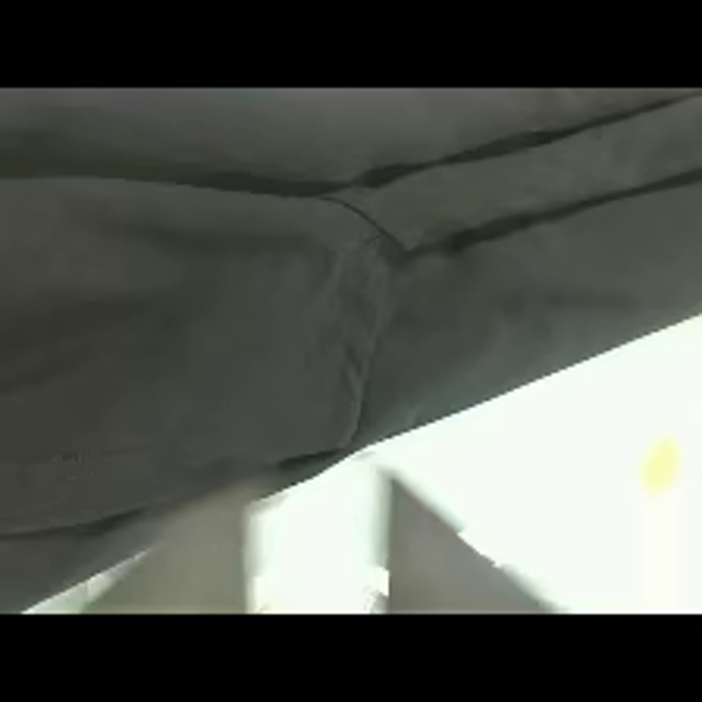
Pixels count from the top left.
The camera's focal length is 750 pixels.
Q1. What's the camera's distance to the spot at pixel <487, 484>? Report lengths in centimetres. Roughly is fine. Answer in JSON.
A1. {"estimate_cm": 39}

Q2. Work out how far the spot at pixel <606, 537> is from the camera's viewpoint. Report lengths in centimetres. Roughly is fine. Answer in JSON.
A2. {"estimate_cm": 44}

Q3. Could you check if the spot at pixel <656, 412> is closer to the camera than 90 cm? Answer in JSON.
A3. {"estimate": true}

